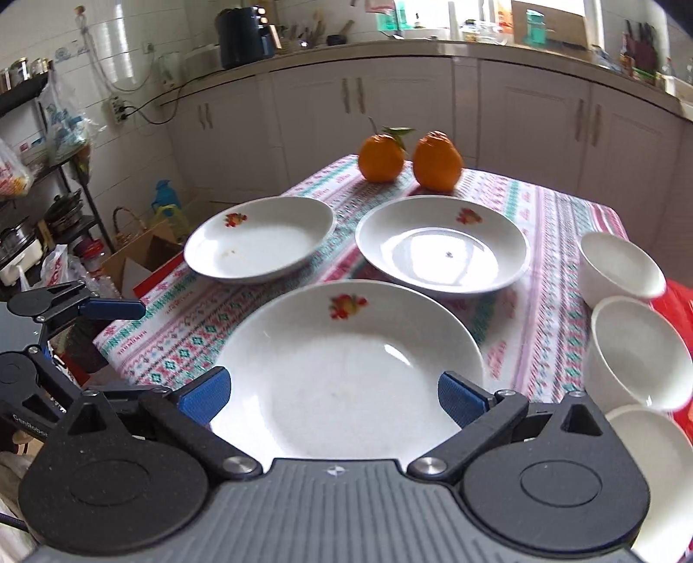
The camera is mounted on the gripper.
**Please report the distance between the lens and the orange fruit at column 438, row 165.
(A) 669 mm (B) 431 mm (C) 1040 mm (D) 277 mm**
B

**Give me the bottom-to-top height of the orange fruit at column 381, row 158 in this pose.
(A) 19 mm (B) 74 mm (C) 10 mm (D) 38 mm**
B

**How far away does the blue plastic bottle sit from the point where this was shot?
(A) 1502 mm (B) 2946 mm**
A

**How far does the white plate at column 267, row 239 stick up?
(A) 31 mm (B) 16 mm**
A

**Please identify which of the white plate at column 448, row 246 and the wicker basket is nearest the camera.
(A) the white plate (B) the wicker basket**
A

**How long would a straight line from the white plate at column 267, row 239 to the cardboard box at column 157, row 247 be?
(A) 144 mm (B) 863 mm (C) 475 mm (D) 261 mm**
B

